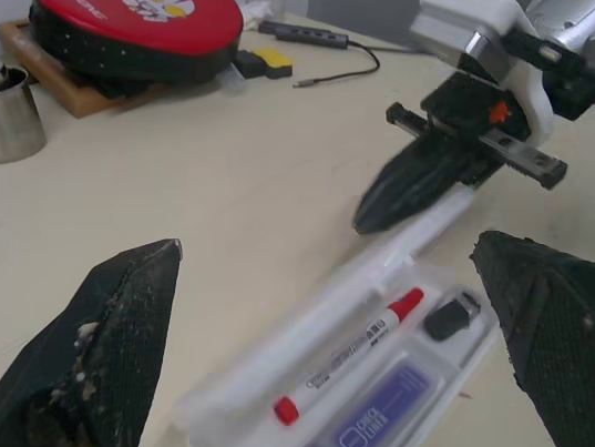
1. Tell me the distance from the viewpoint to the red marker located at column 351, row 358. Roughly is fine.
0.26 metres
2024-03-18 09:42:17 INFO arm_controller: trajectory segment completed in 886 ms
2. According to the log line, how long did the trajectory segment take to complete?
The trajectory segment took 886 ms.
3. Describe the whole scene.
An open white plastic case lies on a pale table, holding a white marker with red ends, a purple-blue rectangular item and a small dark object. Dark gripper fingers frame the lower corners, and another gripper with a dark pointed tip reaches in from the upper right. In the background are a rounded red and black object, a metal cup, a small yellow and black item and a dark device with a cable.
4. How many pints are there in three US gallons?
There are 24 US pints in three US gallons.
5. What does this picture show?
It shows a robot gripper's dark fingers over a pale tabletop, with an open white case holding a red-capped marker and other small items, and another robotic gripper nearby.
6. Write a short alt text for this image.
Robot grippers around an open white case with a red marker on a pale table.
